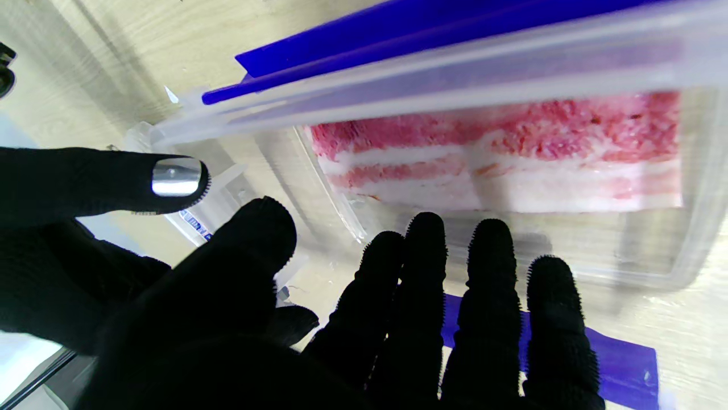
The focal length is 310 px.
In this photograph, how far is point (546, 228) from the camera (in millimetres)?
134

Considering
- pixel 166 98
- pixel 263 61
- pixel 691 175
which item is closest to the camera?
pixel 691 175

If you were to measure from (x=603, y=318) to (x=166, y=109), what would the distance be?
11.60 inches

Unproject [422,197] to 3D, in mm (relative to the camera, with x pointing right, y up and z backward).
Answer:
(25, 4, -156)

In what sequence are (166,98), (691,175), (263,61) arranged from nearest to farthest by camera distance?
(691,175) → (263,61) → (166,98)

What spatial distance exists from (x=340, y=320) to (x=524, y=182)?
88 millimetres

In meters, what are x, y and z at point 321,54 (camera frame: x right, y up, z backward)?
(-0.022, 0.063, -0.130)

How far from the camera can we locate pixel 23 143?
49.5 centimetres

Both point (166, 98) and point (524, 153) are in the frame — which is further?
point (166, 98)

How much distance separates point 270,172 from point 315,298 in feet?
0.482

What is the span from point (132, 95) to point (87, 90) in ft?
0.236

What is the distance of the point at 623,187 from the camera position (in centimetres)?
10.7

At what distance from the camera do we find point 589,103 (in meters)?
0.096

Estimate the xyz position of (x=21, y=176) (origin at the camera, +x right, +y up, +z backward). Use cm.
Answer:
(-11.4, 0.9, -9.9)

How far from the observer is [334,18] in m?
0.119

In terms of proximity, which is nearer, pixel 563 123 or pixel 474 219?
pixel 563 123

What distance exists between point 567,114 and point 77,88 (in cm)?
37.3

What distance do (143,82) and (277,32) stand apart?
139 millimetres

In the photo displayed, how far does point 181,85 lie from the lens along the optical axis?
0.632 ft

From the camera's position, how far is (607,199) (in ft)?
0.367

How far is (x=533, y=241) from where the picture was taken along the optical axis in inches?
5.58

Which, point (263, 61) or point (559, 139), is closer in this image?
point (559, 139)

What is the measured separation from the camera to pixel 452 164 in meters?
0.135
